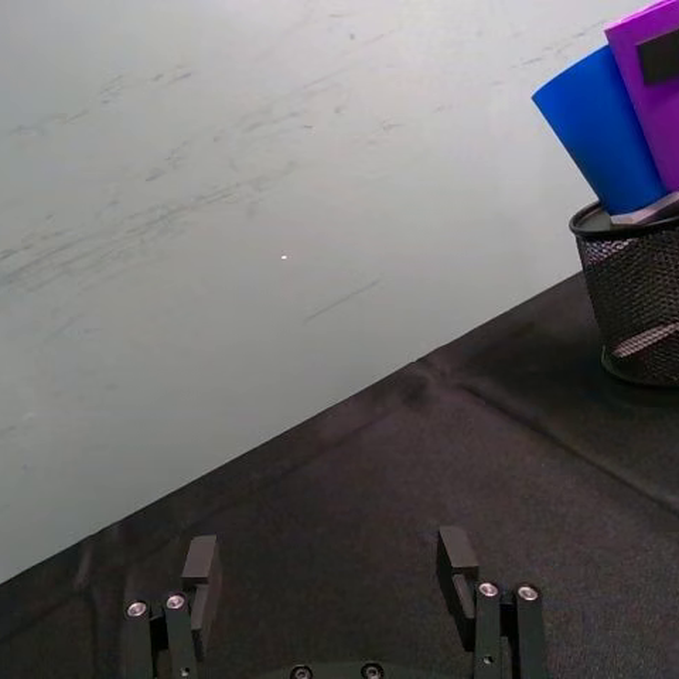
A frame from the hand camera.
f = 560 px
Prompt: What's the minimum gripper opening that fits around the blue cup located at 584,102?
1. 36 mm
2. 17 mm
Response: 1

